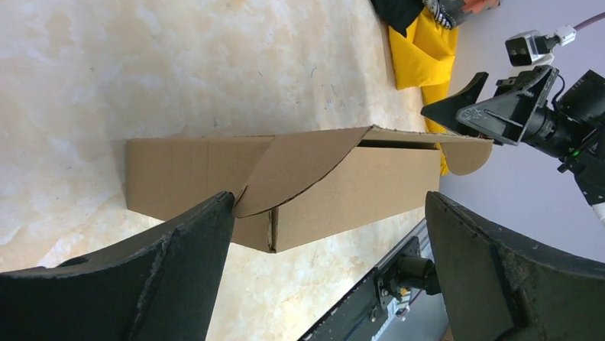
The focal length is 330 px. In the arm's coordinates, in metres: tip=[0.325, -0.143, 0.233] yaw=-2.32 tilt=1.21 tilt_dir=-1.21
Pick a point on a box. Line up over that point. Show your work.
Box: pixel (315, 203)
Going straight down, the gripper lands at: (180, 198)
Error right in the image ≈ 0.033 m
Error up in the image ≈ -0.002 m
Image right, in the arm's axes = (cos(yaw), sin(yaw)) = (cos(-2.32), sin(-2.32)) = (-0.681, -0.732)
Image up, in the arm's axes = (-sin(yaw), cos(yaw)) = (0.732, -0.681)
Move = error right × image right + error up × image up = 0.033 × (-0.681, -0.732) + (-0.002) × (0.732, -0.681) = (-0.024, -0.023) m
Target = tip + move = (0.325, -0.143) + (-0.024, -0.023) = (0.301, -0.166) m
Distance to move = √((-0.024)² + (-0.023)²) = 0.033 m
Lined up before the move (within 0.02 m)? 0.033 ≥ 0.02, so no
